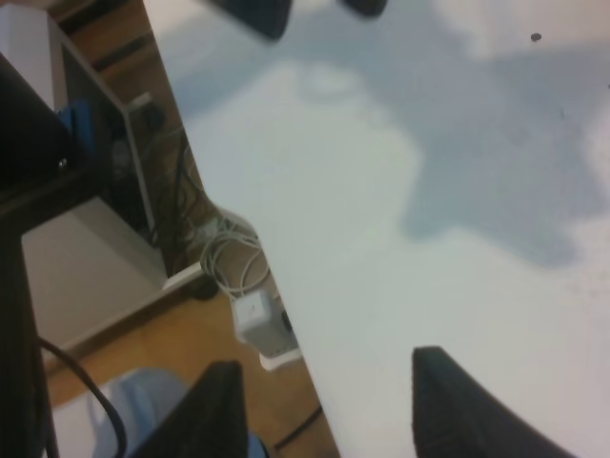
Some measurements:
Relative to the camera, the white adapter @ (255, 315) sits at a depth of 0.962 m.
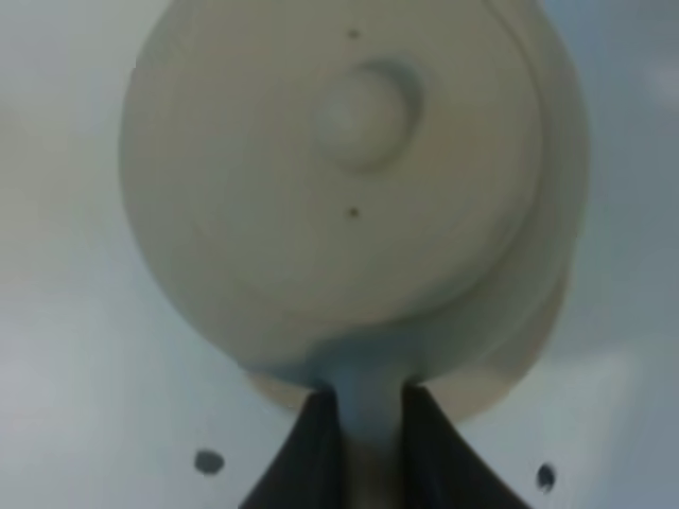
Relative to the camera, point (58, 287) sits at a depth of 0.205 m.
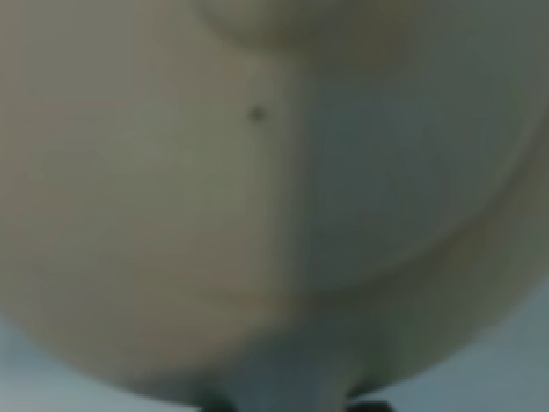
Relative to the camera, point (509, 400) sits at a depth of 0.251 m.
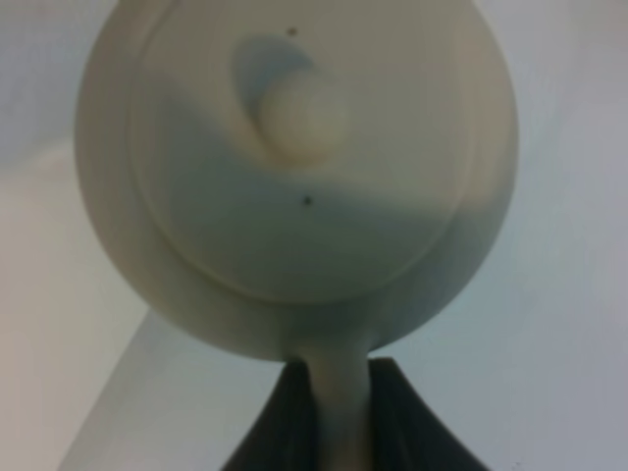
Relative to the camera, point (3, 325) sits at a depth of 0.274 m.
